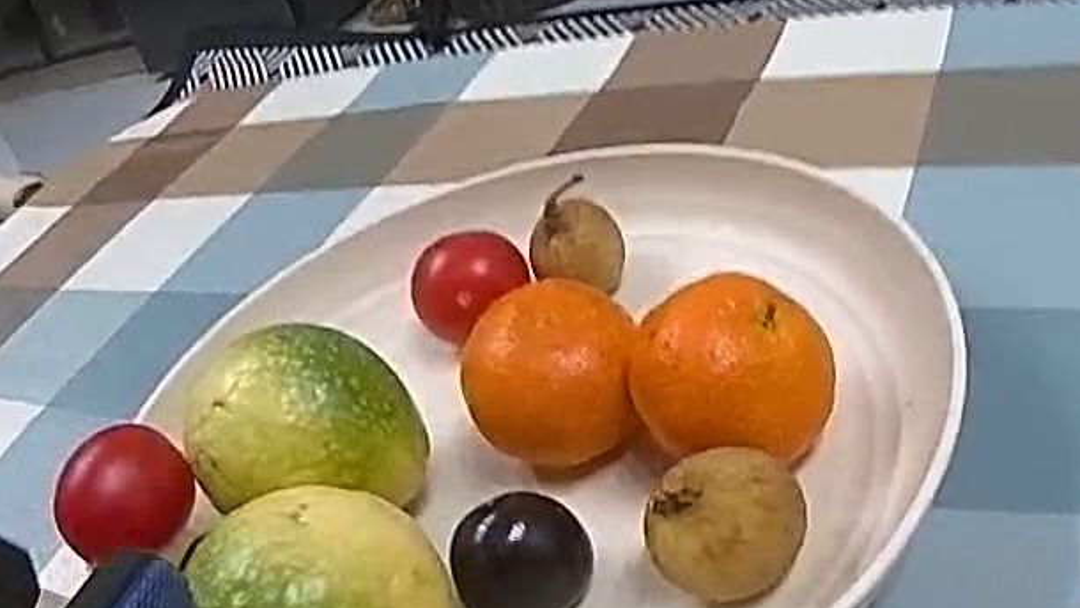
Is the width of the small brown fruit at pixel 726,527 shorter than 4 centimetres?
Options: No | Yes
Yes
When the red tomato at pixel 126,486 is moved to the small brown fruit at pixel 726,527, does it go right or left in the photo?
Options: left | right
right
